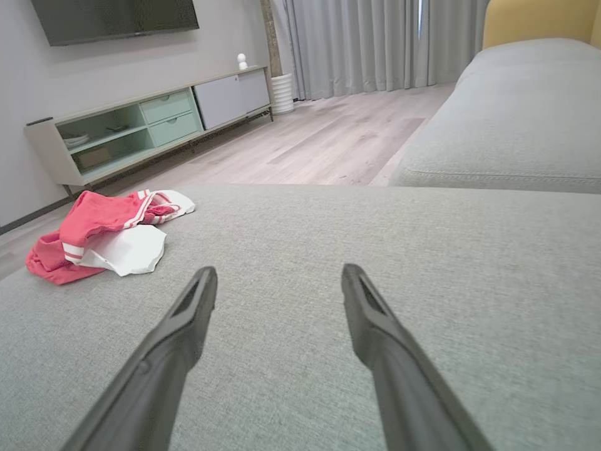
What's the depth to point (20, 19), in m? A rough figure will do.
1.63 metres

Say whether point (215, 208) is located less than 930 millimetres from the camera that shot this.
yes

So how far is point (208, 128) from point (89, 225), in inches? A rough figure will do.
91 inches

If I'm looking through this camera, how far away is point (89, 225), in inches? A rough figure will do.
13 inches

